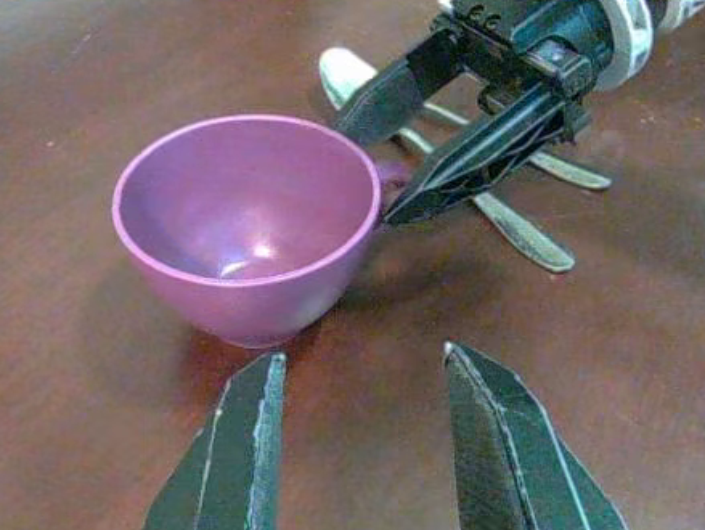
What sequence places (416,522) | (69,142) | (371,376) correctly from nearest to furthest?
(416,522) → (371,376) → (69,142)

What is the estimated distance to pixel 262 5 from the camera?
0.484 metres

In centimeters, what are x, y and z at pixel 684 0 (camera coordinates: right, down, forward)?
(13.0, -10.3, 26.9)

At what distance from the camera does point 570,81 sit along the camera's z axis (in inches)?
9.70

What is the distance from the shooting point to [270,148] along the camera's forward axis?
11.06 inches

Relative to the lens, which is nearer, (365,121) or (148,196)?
(148,196)

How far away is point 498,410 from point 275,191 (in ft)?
0.708

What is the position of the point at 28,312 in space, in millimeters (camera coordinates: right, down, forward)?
(-143, 21, 279)

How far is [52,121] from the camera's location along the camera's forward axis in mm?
377

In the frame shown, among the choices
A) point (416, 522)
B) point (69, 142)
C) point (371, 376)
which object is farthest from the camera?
point (69, 142)

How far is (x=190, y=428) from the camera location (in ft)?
0.802

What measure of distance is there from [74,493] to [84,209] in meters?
0.154

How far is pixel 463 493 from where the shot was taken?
93mm

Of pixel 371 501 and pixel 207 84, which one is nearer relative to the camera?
pixel 371 501

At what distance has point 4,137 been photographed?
14.43 inches

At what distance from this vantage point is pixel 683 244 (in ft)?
1.067

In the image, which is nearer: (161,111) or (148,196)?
(148,196)

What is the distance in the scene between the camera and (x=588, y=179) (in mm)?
355

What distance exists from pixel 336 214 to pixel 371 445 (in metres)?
0.095

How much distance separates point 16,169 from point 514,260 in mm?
266

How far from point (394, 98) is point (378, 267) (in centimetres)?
7.8

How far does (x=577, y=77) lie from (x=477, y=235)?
9.7cm

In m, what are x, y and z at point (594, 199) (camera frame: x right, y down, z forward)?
(0.123, -0.033, 0.346)
